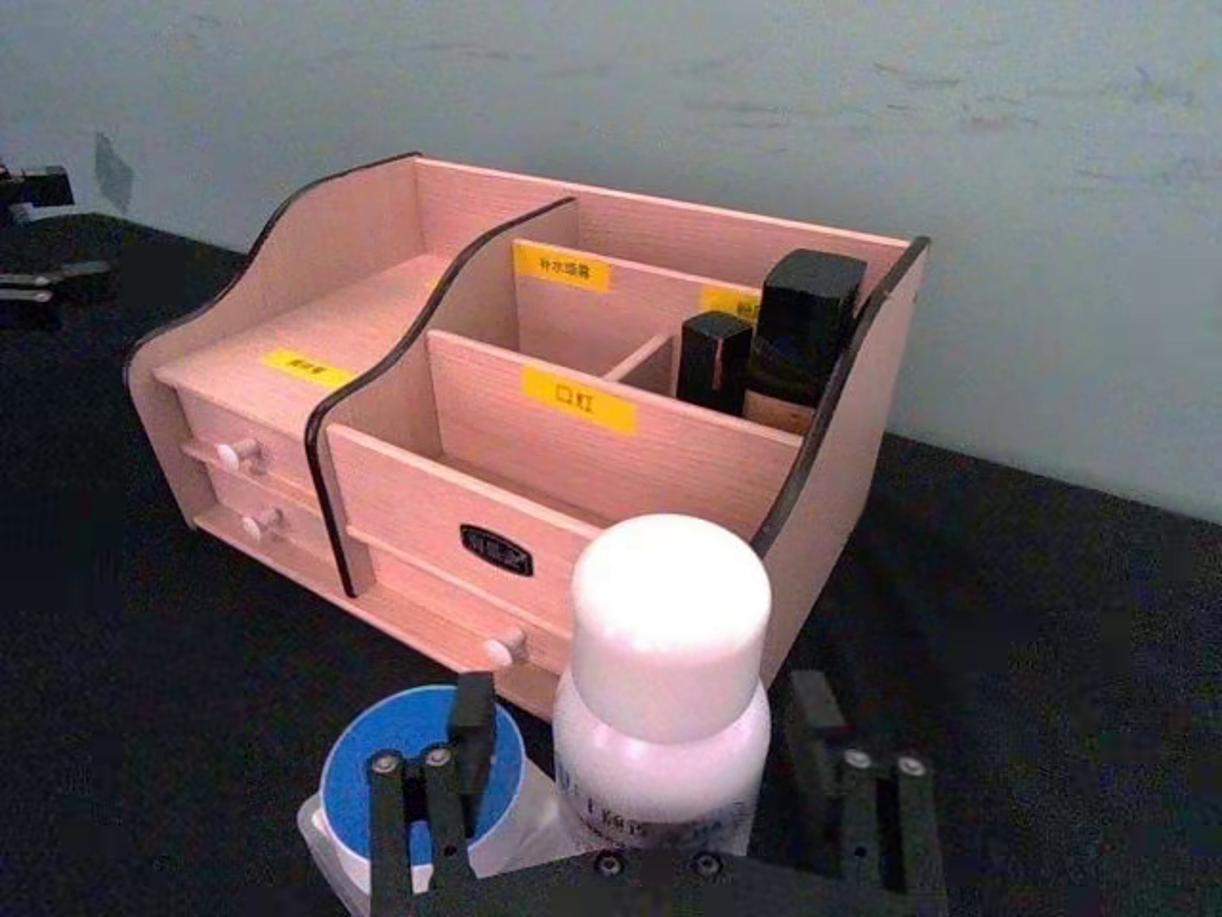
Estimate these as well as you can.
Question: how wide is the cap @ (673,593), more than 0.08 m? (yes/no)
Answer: no

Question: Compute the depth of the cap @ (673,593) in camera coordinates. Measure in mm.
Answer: 125 mm

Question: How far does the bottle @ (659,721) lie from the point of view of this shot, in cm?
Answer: 12.8 cm

